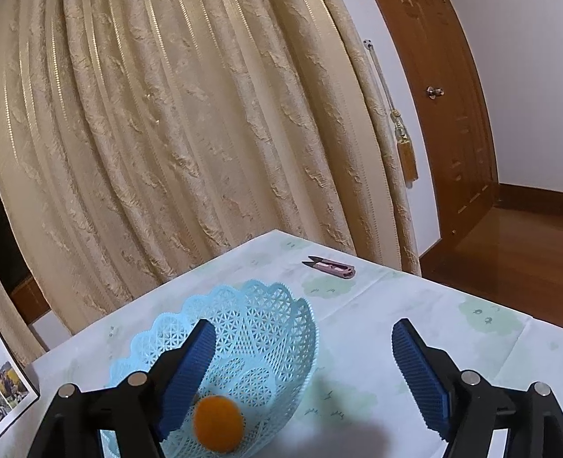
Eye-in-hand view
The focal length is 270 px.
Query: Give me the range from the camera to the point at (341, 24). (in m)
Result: 0.714 metres
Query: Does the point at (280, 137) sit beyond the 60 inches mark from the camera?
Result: no
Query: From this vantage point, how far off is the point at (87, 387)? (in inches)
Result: 10.8 inches
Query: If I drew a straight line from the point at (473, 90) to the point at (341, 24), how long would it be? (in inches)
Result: 54.2 inches
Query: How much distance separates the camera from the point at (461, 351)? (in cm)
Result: 16.1 centimetres
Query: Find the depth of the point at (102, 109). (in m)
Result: 0.503 metres
